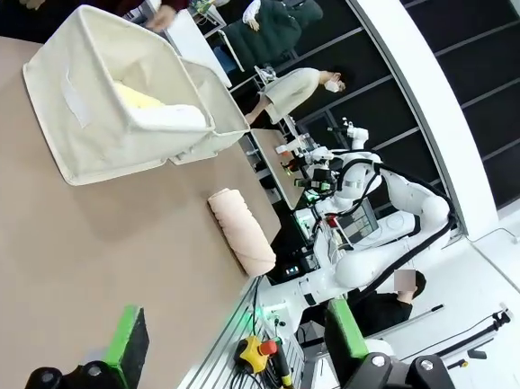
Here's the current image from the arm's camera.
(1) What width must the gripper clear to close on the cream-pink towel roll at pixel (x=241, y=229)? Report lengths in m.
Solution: 0.082
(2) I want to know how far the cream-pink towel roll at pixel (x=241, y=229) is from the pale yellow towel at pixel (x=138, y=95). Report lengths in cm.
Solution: 36.3
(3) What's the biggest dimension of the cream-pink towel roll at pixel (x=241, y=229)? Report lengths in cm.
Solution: 21.1
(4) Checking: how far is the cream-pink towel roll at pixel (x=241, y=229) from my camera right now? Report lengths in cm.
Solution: 72.6
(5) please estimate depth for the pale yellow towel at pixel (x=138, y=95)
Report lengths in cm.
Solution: 52.6
